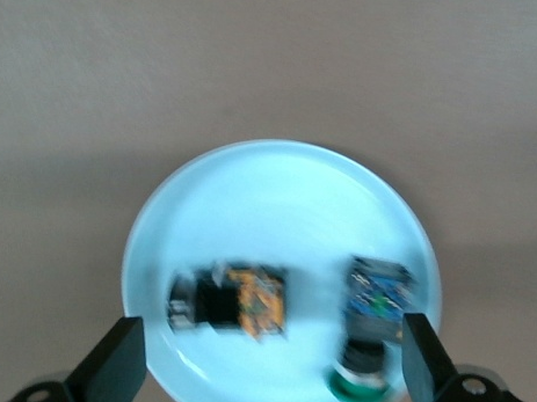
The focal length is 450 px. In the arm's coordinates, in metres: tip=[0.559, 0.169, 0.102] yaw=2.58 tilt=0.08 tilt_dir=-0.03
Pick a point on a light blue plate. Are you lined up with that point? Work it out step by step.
Light blue plate: pixel (277, 202)
Going straight down, the gripper lands at: (300, 234)
Gap right in the picture ≈ -0.013 m
Gap up in the picture ≈ 0.020 m
Picture right, in the arm's axes = (cos(yaw), sin(yaw)) = (cos(2.58), sin(2.58)) = (-0.846, 0.533)
Picture up, in the arm's axes = (-sin(yaw), cos(yaw)) = (-0.533, -0.846)
Move = gap right · picture right + gap up · picture up = -0.013 · (-0.846, 0.533) + 0.020 · (-0.533, -0.846) = (0.000, -0.024) m
New position = tip + move = (0.559, 0.169) + (0.000, -0.024) = (0.559, 0.145) m
Length of the move = √(0.000² + (-0.024)²) = 0.024 m
Lined up (within 0.02 m)? 0.024 ≥ 0.02, so no
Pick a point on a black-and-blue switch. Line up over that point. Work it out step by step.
Black-and-blue switch: pixel (379, 292)
Going straight down, the gripper lands at: (300, 234)
Gap right in the picture ≈ 0.046 m
Gap up in the picture ≈ -0.026 m
Picture right, in the arm's axes = (cos(yaw), sin(yaw)) = (cos(2.58), sin(2.58)) = (-0.846, 0.533)
Picture up, in the arm's axes = (-sin(yaw), cos(yaw)) = (-0.533, -0.846)
Move = gap right · picture right + gap up · picture up = 0.046 · (-0.846, 0.533) + (-0.026) · (-0.533, -0.846) = (-0.025, 0.047) m
New position = tip + move = (0.559, 0.169) + (-0.025, 0.047) = (0.534, 0.216) m
Length of the move = √((-0.025)² + 0.047²) = 0.053 m
Lined up to begin with (within 0.02 m)? 0.053 ≥ 0.02, so no
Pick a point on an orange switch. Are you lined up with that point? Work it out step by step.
Orange switch: pixel (234, 297)
Going straight down, the gripper lands at: (300, 234)
Gap right in the picture ≈ -0.034 m
Gap up in the picture ≈ -0.026 m
Picture right, in the arm's axes = (cos(yaw), sin(yaw)) = (cos(2.58), sin(2.58)) = (-0.846, 0.533)
Picture up, in the arm's axes = (-sin(yaw), cos(yaw)) = (-0.533, -0.846)
Move = gap right · picture right + gap up · picture up = -0.034 · (-0.846, 0.533) + (-0.026) · (-0.533, -0.846) = (0.043, 0.004) m
New position = tip + move = (0.559, 0.169) + (0.043, 0.004) = (0.602, 0.173) m
Length of the move = √(0.043² + 0.004²) = 0.043 m
Lined up (within 0.02 m)? 0.043 ≥ 0.02, so no
